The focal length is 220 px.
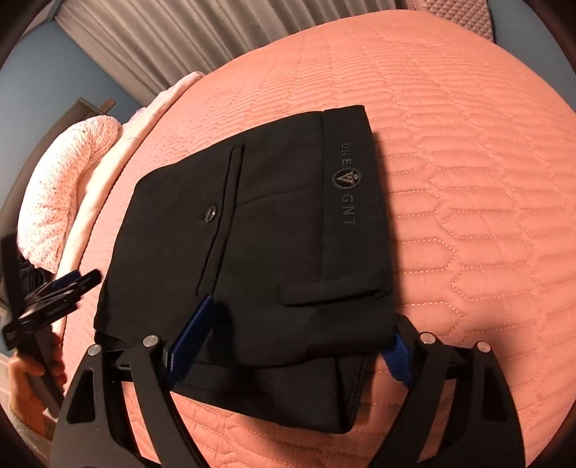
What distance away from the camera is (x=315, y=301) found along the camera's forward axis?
4.48 inches

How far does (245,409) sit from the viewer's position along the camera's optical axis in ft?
0.337

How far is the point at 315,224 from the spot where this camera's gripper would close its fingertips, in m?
0.048

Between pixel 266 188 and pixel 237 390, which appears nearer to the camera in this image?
pixel 237 390

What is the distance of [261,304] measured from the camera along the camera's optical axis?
12.8 centimetres

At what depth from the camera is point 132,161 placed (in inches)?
22.30

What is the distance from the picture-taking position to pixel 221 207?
7.32 inches

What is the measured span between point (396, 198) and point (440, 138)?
10.1 cm

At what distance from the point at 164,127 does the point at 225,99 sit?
11.28 inches

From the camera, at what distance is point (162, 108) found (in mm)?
695

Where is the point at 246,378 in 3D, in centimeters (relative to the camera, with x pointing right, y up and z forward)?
(-2.4, -8.7, 11.2)

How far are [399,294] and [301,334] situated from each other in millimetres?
70

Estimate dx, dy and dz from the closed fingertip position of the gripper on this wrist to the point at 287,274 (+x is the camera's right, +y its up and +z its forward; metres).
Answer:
(-0.001, 0.013, 0.003)

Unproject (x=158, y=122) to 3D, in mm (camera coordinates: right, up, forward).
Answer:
(-501, 438, 673)

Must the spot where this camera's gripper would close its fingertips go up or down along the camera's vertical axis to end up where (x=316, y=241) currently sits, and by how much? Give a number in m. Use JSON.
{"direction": "up", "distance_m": 0.033}

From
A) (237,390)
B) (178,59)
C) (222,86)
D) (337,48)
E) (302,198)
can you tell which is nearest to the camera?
(237,390)

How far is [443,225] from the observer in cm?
13.5

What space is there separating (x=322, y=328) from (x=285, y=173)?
0.387 feet

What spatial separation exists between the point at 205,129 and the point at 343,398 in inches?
18.28

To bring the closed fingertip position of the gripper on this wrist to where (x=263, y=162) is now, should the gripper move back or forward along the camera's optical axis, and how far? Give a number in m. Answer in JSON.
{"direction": "forward", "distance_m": 0.059}

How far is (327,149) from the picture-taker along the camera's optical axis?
161 mm

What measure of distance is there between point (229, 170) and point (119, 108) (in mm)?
2146

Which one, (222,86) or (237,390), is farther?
(222,86)

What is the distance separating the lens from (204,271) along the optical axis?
164 millimetres

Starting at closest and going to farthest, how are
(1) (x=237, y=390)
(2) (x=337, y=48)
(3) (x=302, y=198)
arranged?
(1) (x=237, y=390) → (3) (x=302, y=198) → (2) (x=337, y=48)

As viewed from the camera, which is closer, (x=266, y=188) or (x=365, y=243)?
(x=365, y=243)

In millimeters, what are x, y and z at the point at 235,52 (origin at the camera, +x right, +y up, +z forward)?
(-347, 1243, 1089)
